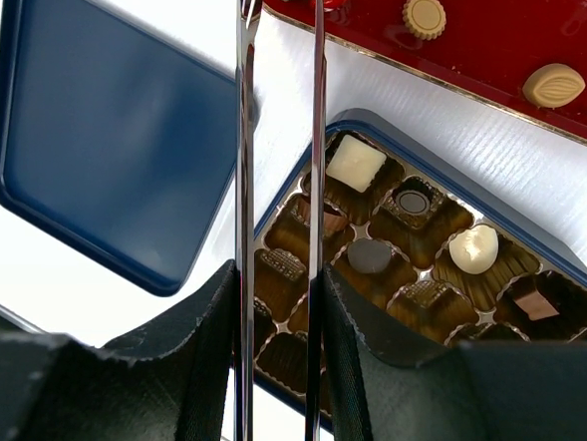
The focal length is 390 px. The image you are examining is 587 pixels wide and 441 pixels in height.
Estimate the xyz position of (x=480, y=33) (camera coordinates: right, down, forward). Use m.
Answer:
(0.100, -0.100, 0.208)

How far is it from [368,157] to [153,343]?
182mm

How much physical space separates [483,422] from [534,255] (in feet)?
0.678

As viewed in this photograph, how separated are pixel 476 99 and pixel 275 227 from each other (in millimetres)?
132

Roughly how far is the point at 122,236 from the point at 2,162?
0.381 feet

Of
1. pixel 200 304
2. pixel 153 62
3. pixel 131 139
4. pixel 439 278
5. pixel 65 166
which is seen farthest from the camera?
pixel 65 166

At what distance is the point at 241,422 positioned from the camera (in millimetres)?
115

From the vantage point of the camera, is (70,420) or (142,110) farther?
(142,110)

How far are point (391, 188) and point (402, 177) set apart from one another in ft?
0.038

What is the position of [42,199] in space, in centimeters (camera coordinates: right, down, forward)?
(-21.0, -1.8, 32.0)

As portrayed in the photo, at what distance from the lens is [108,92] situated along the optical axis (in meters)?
0.269

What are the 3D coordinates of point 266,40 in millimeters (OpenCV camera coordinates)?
(-16, -109, 234)

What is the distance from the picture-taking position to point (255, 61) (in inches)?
9.45

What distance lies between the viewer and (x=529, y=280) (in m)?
0.224

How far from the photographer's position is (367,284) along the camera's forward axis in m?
0.258

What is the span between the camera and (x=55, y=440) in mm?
33

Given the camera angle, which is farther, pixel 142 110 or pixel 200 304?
pixel 142 110

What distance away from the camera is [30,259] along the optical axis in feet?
1.151

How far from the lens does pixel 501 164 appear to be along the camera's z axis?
233 mm

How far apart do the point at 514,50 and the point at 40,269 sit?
1.328ft

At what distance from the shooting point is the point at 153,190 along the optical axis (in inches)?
11.51

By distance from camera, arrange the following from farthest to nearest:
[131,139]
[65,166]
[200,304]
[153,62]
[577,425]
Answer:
[65,166], [131,139], [153,62], [200,304], [577,425]

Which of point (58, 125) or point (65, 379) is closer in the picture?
point (65, 379)
